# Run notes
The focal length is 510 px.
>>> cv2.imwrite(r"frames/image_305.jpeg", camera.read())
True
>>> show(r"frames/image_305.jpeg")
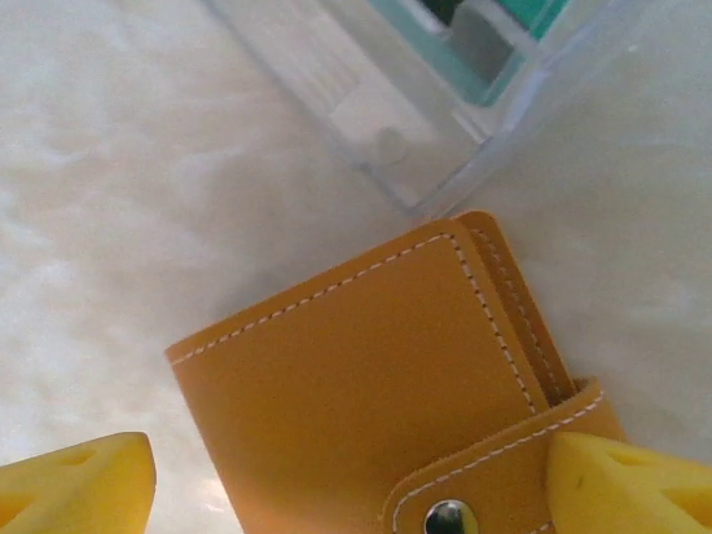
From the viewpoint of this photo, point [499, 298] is 9.2 centimetres away.
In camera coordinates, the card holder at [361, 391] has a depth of 9.2 centimetres.
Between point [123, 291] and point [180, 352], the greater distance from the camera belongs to point [123, 291].
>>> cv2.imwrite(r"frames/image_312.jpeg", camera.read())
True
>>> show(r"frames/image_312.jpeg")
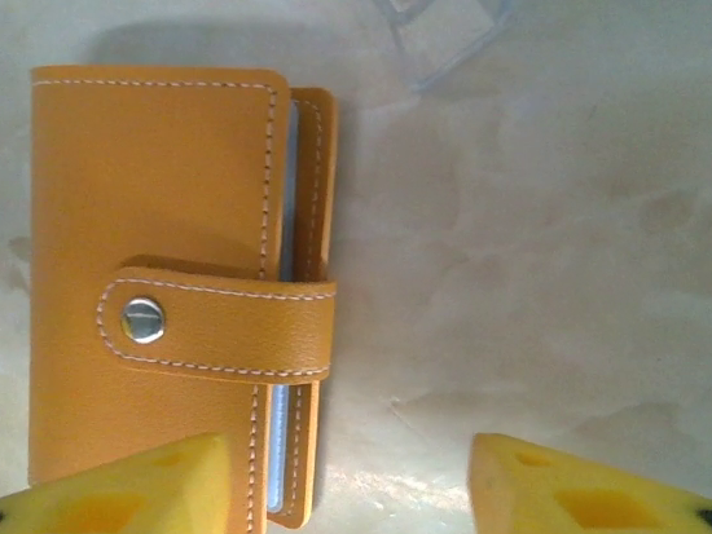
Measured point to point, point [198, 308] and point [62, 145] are 4.8 centimetres apart.
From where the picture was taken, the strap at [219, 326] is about 10.2 centimetres away.
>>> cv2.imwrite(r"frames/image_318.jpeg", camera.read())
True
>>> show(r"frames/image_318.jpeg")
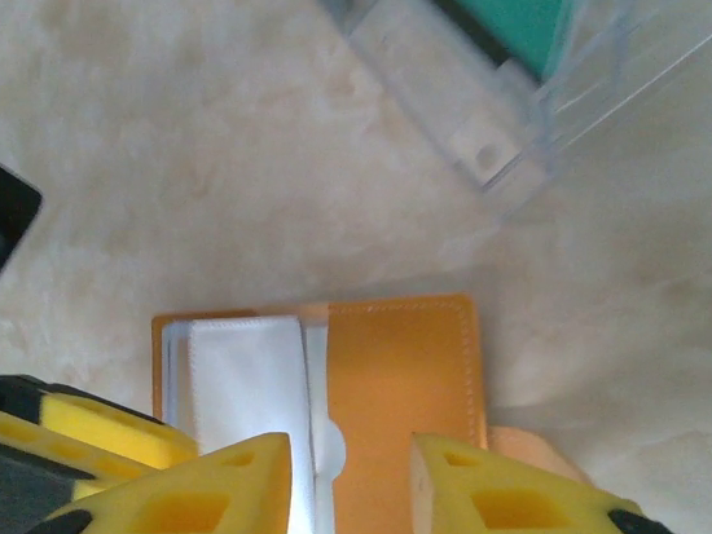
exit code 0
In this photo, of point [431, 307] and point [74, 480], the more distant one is point [431, 307].
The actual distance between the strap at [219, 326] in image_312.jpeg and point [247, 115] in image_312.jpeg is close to 4.2 centimetres.
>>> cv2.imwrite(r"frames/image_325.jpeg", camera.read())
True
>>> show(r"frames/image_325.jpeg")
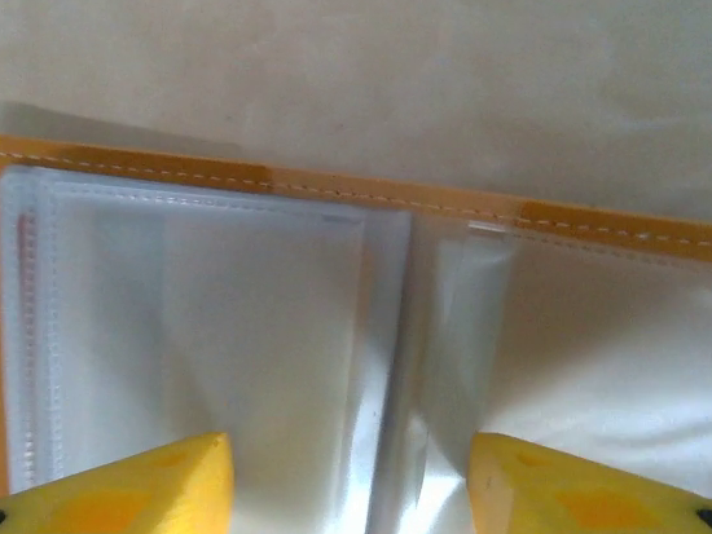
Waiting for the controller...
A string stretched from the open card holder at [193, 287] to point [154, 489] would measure 3.7 centimetres.
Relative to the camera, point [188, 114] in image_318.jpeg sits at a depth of 24.9 centimetres.
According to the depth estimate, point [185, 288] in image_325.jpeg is 9.4 centimetres from the camera.
